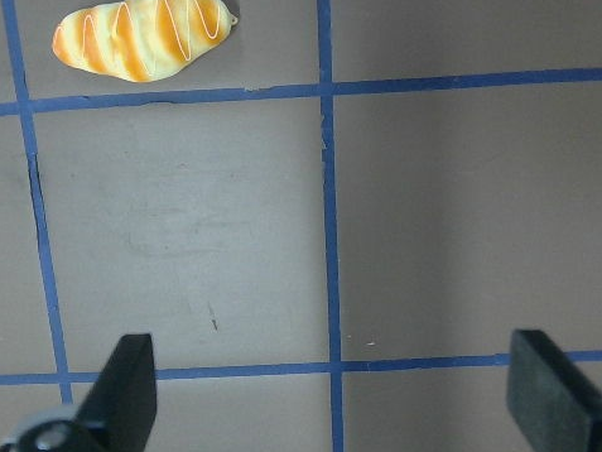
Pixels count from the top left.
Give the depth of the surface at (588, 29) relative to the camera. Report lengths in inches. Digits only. 17.5
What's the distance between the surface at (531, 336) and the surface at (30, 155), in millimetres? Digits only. 440
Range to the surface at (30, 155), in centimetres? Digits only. 47.3
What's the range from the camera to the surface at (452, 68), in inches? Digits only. 17.9
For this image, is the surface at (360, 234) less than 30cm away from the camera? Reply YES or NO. NO
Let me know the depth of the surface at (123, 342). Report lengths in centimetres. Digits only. 13.6
